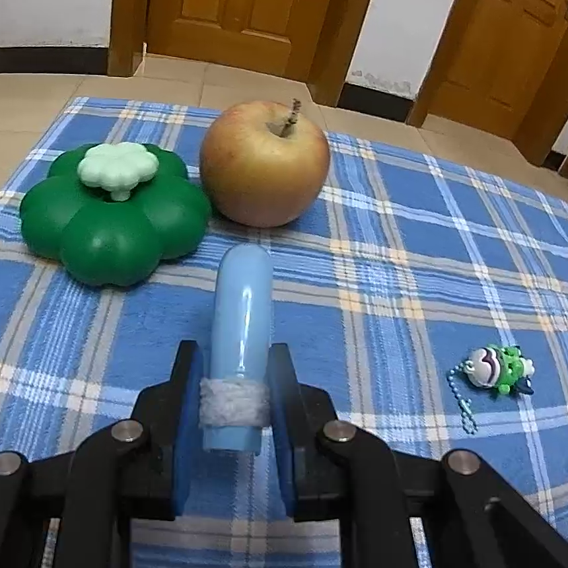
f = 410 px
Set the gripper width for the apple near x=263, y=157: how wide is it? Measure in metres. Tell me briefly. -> Measured across, the apple near x=263, y=157 comes to 0.066 metres.
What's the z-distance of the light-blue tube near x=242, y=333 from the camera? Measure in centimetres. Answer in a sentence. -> Along the camera's viewing axis, the light-blue tube near x=242, y=333 is 11.3 centimetres out.
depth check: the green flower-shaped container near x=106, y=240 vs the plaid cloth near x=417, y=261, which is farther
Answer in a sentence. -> From the camera's viewpoint, the farther of the green flower-shaped container near x=106, y=240 and the plaid cloth near x=417, y=261 is the plaid cloth.
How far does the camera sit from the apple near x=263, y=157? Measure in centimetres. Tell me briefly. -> The apple near x=263, y=157 is at a depth of 18.9 centimetres.
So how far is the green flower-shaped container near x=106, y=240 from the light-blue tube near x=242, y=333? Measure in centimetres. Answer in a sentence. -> The light-blue tube near x=242, y=333 lies at a distance from the green flower-shaped container near x=106, y=240 of about 8.5 centimetres.
